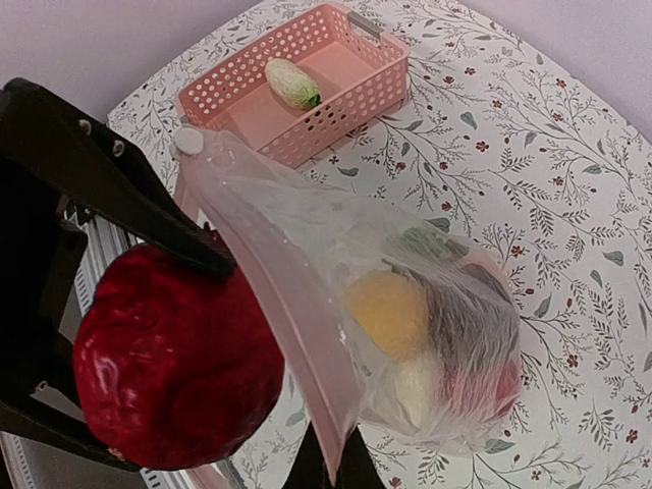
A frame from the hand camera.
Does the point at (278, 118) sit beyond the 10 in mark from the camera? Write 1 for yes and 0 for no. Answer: 1
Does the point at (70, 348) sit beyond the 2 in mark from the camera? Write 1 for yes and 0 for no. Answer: 1
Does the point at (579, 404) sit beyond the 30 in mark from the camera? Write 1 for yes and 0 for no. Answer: 0
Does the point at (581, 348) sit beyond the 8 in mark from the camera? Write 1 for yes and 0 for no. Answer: 1
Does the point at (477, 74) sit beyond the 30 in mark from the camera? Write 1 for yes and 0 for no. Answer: 0
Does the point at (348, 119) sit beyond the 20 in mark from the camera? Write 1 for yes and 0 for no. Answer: 0
